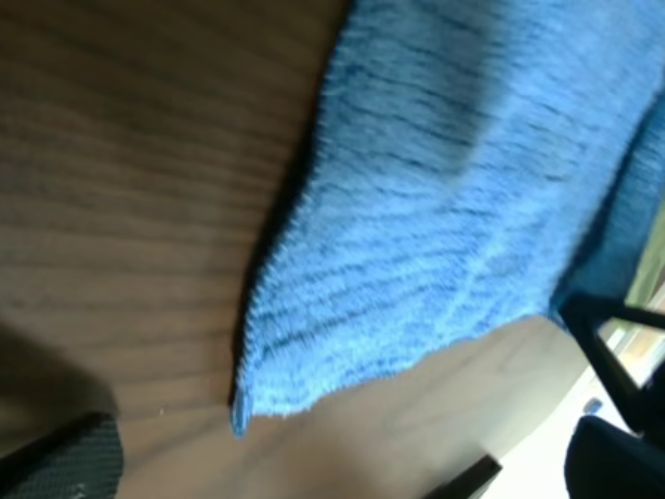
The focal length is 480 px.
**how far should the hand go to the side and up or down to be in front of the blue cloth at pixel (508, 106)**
About 0.049 metres right and 0.054 metres up.

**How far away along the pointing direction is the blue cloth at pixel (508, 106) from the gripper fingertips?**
0.072 metres from the fingertips.

